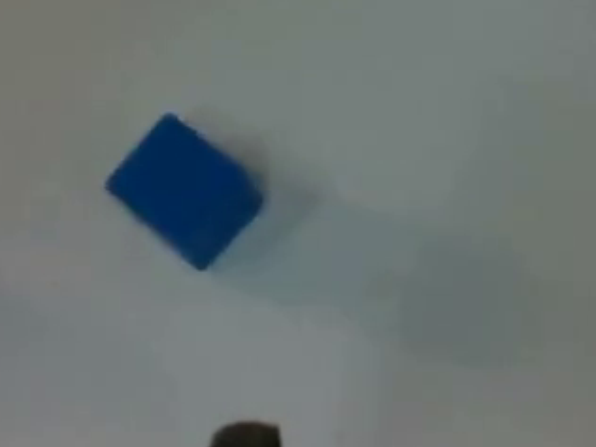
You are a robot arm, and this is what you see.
Q: depth of the spot at pixel (557, 332)
Measure in mm.
A: 311 mm.
Q: Compare the spot at pixel (161, 6) with the spot at pixel (246, 442): which one is closer to the camera?
A: The spot at pixel (246, 442).
Q: What distance is the spot at pixel (402, 281) from the camera at? Measure in mm.
A: 324 mm.
Q: distance from camera to the spot at pixel (393, 300)? Measure in mm.
A: 323 mm.
Q: How far off is the spot at pixel (408, 202) from whoever took this picture? Measure in mm.
A: 332 mm.
Q: Roughly how far is the spot at pixel (540, 102) from the spot at pixel (557, 332) in the actual scene? Measure in mm.
A: 69 mm.
Q: Distance from the spot at pixel (246, 442) to the spot at pixel (161, 6)? Measure in mm.
A: 276 mm.
